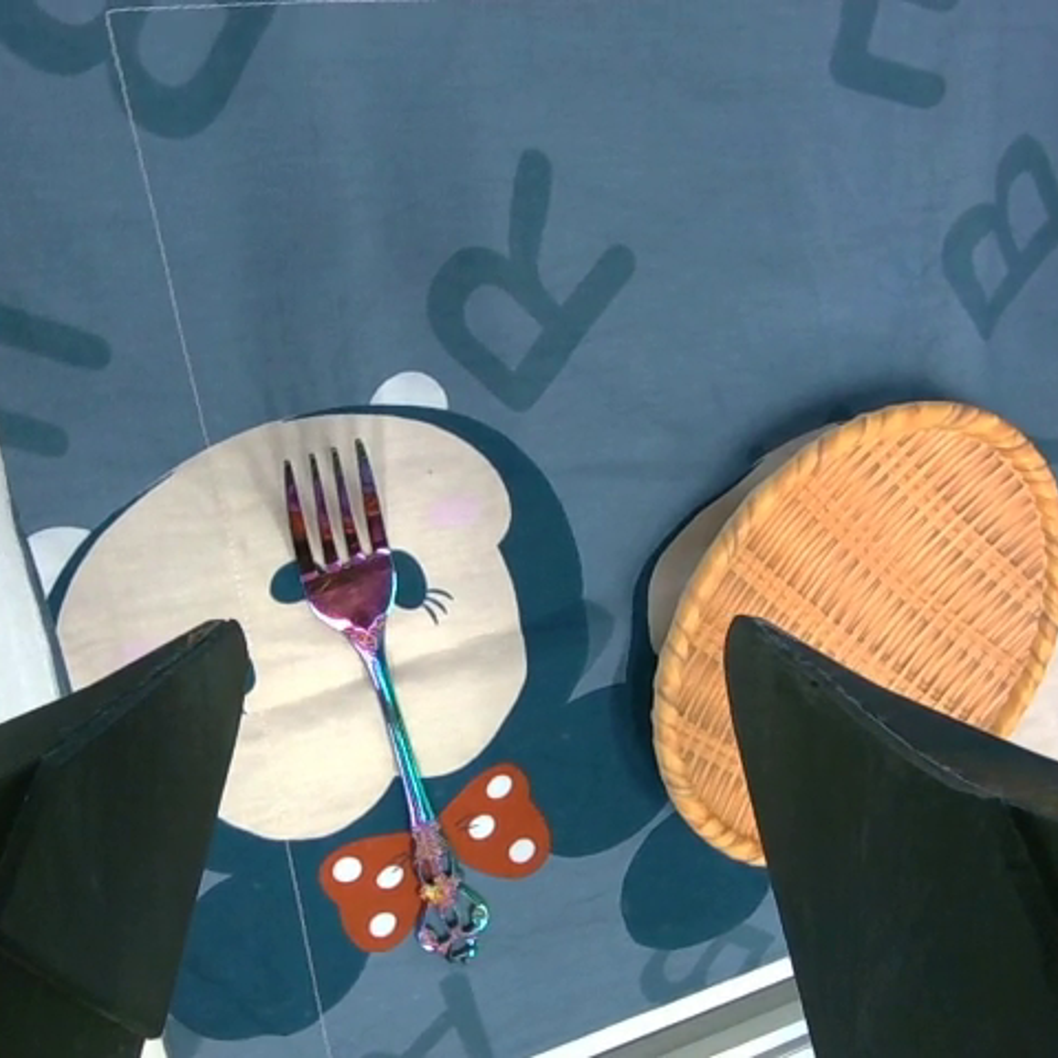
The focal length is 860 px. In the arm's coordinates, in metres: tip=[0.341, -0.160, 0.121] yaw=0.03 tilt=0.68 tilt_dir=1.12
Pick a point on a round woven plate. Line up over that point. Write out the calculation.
Round woven plate: at (902, 545)
Spot straight below the gripper: (359, 506)
Error right in the image ≈ 0.193 m
Error up in the image ≈ -0.031 m
Image right, in the arm's axes = (cos(yaw), sin(yaw)) = (cos(0.03), sin(0.03)) = (1.000, 0.030)
Image up, in the arm's axes = (-sin(yaw), cos(yaw)) = (-0.030, 1.000)
Move = error right × image right + error up × image up = 0.193 × (1.000, 0.030) + (-0.031) × (-0.030, 1.000) = (0.194, -0.025) m
Target = tip + move = (0.341, -0.160) + (0.194, -0.025) = (0.535, -0.185) m
Length of the move = √(0.194² + (-0.025)²) = 0.196 m
Already lined up (within 0.02 m)? 0.196 ≥ 0.02, so no
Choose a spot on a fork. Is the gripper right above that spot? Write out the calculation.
Fork: at (349, 589)
Spot straight below the gripper: (359, 506)
Error right in the image ≈ -0.004 m
Error up in the image ≈ -0.025 m
Image right, in the arm's axes = (cos(yaw), sin(yaw)) = (cos(0.03), sin(0.03)) = (1.000, 0.030)
Image up, in the arm's axes = (-sin(yaw), cos(yaw)) = (-0.030, 1.000)
Move = error right × image right + error up × image up = -0.004 × (1.000, 0.030) + (-0.025) × (-0.030, 1.000) = (-0.003, -0.025) m
Target = tip + move = (0.341, -0.160) + (-0.003, -0.025) = (0.338, -0.185) m
Length of the move = √((-0.003)² + (-0.025)²) = 0.025 m
Lined up (within 0.02 m)? 0.025 ≥ 0.02, so no
